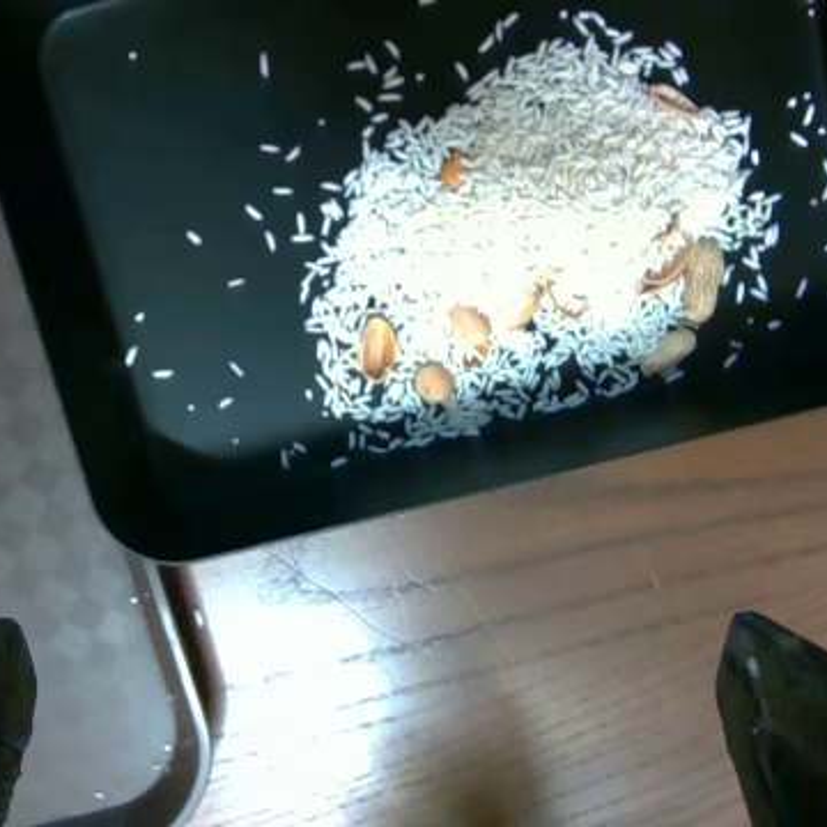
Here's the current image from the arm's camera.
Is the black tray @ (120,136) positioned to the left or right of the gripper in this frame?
Left
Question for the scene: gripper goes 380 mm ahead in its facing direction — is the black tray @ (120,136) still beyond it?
No
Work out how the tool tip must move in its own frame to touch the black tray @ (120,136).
Left: 80 mm / up: 52 mm / forward: 187 mm
